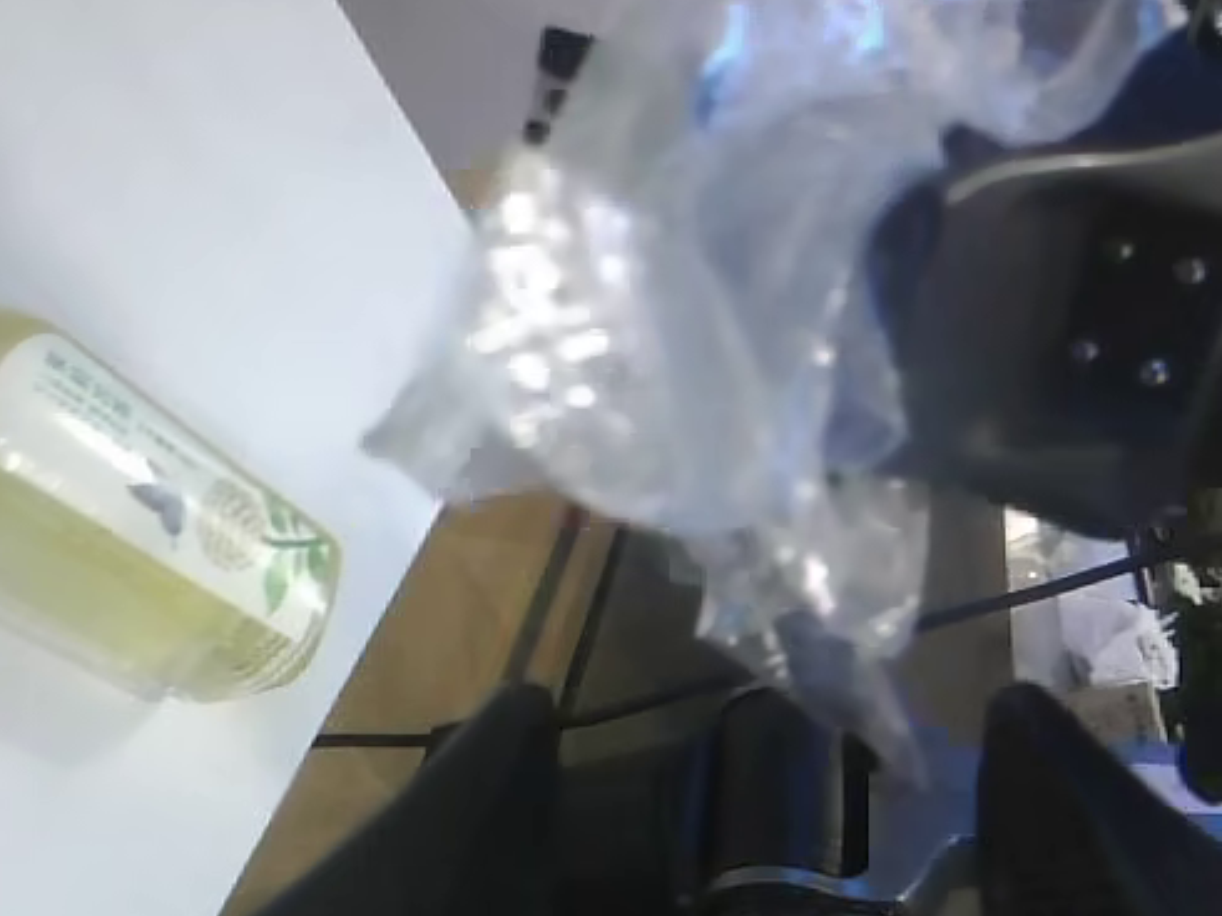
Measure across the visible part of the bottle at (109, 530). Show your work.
Physical size ≈ 8.0 cm
Endpoints: (57, 645), (164, 412)
Size in pixels = sqrt((164 - 57)^2 + (645 - 412)^2) = 256 px
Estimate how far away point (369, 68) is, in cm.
61.6
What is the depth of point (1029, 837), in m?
0.101
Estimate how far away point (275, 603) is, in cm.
38.2
